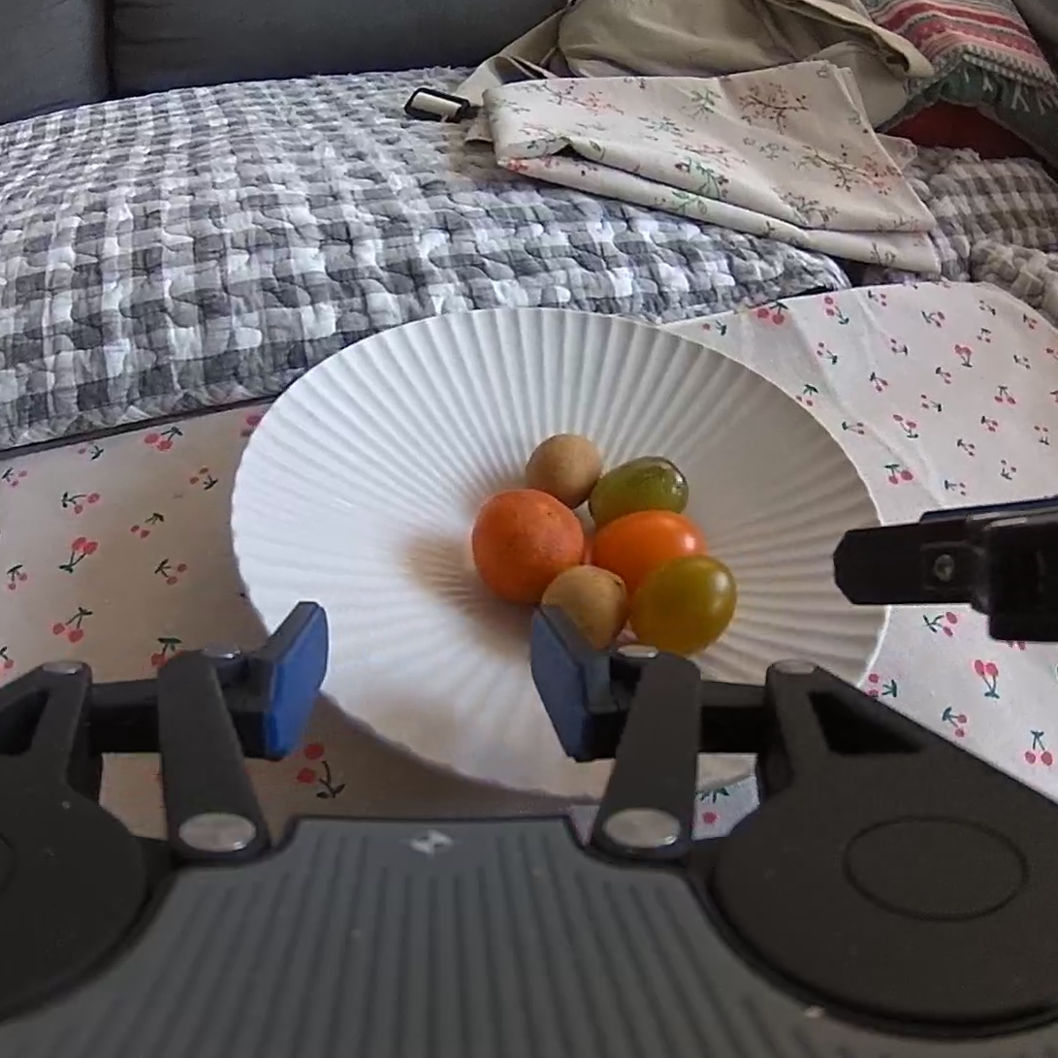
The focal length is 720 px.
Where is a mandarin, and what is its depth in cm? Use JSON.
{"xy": [529, 547], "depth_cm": 21.9}
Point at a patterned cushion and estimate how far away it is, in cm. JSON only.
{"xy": [942, 11], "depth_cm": 44.2}
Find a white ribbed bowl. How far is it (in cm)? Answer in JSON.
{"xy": [400, 418], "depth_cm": 27.5}
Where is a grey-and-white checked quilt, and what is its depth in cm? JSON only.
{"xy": [145, 265], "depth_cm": 33.1}
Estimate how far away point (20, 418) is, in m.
0.302
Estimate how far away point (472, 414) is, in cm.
28.6
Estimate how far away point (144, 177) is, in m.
0.414
